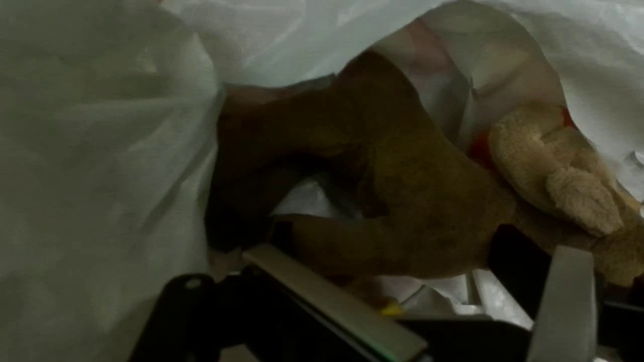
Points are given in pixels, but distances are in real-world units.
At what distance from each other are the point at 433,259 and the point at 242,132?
9.1 centimetres

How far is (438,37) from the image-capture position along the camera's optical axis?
0.17m

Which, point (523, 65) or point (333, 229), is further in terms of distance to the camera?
point (523, 65)

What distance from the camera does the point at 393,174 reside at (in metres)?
0.15

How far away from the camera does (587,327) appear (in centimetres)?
8.3

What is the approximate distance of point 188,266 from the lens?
5.15 inches

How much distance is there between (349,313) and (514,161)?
0.10 meters

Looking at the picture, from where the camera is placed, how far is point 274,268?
0.365ft

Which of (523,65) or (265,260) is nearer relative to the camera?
(265,260)

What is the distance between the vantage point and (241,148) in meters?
0.15

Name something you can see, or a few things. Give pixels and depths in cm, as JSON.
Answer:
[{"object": "brown plush toy", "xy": [432, 201], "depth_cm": 14.4}]

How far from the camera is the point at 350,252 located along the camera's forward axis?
0.456 feet

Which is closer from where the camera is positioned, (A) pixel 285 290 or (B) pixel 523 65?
(A) pixel 285 290

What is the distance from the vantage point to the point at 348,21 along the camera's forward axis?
12.7 centimetres

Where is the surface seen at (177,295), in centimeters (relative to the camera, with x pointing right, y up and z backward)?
(-3.8, -3.0, -9.7)

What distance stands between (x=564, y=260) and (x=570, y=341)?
4.5 cm

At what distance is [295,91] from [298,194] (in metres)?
0.04

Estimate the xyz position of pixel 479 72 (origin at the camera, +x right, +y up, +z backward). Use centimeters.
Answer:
(7.2, 5.1, -17.2)
